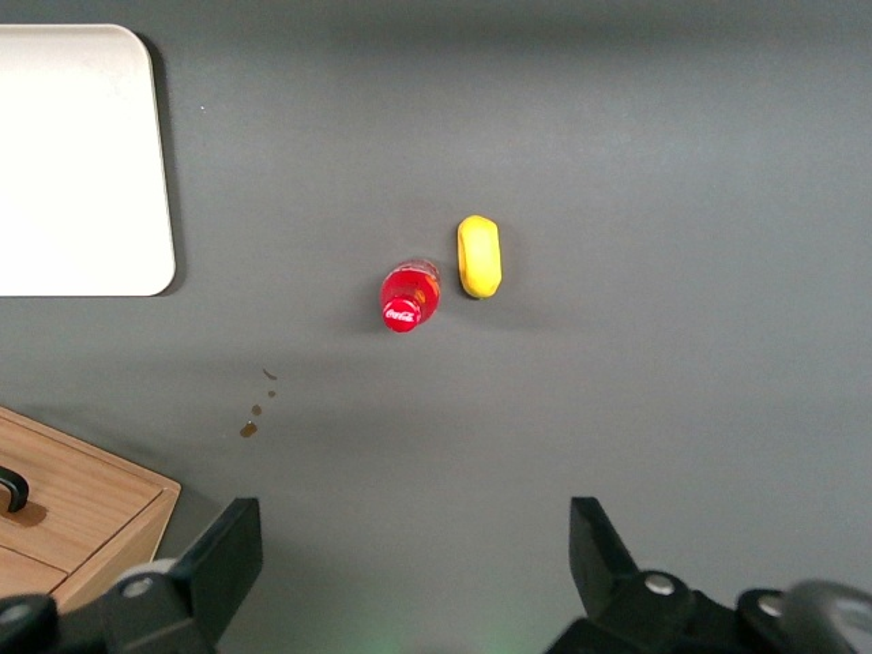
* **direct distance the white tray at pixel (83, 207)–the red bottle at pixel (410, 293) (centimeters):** 39.6
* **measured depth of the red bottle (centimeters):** 41.3
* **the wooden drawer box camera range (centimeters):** 52.3
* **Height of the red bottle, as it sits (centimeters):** 18.6
